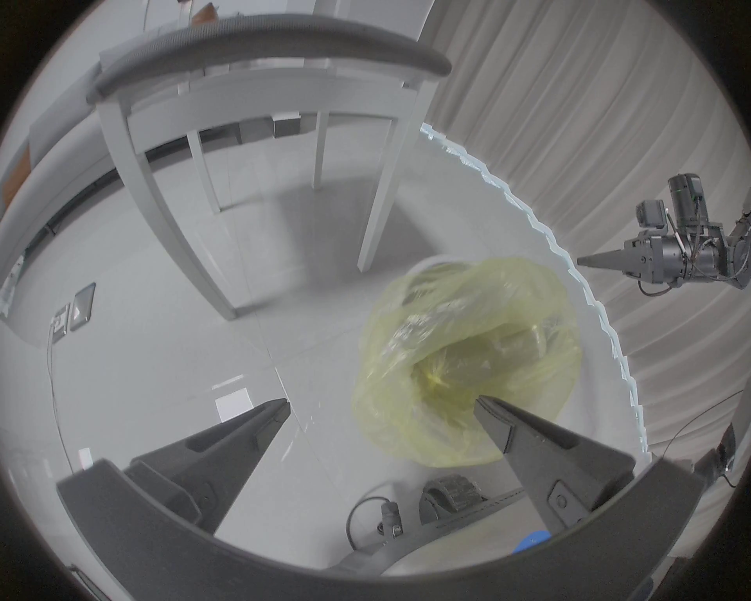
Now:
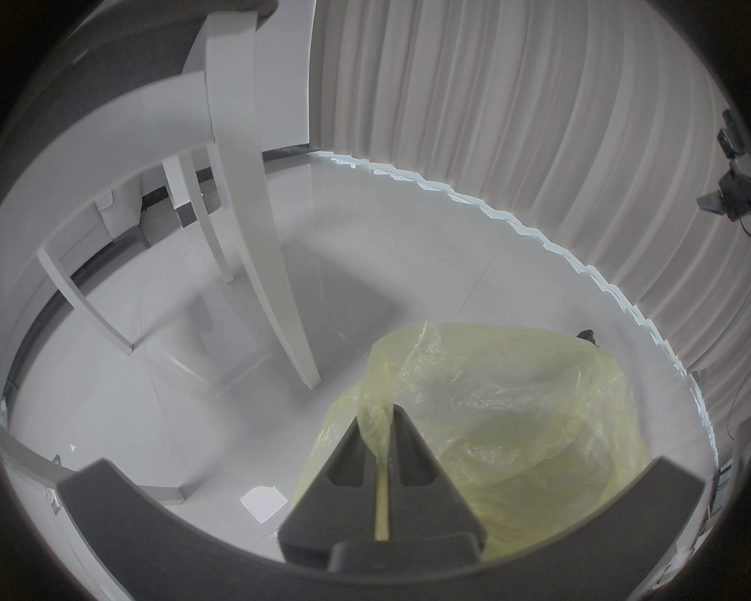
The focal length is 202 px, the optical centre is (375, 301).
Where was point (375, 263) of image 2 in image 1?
[426, 218]
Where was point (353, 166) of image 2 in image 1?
[431, 137]
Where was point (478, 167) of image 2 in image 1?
[538, 179]
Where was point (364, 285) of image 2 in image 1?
[414, 228]
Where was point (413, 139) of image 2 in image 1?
[491, 134]
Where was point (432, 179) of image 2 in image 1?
[496, 175]
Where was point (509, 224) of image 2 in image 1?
[546, 238]
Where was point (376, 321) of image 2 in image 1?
[415, 253]
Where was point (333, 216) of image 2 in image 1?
[404, 173]
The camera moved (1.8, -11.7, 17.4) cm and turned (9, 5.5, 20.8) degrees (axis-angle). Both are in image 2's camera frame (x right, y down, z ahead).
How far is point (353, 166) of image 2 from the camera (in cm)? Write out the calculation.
Same point in image 1: (431, 137)
Lens distortion: too large to triangulate
Depth by eye ≈ 131.4 cm
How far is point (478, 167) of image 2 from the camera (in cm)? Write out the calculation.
Same point in image 1: (538, 179)
Lens distortion: too large to triangulate
Depth by eye ≈ 91.5 cm
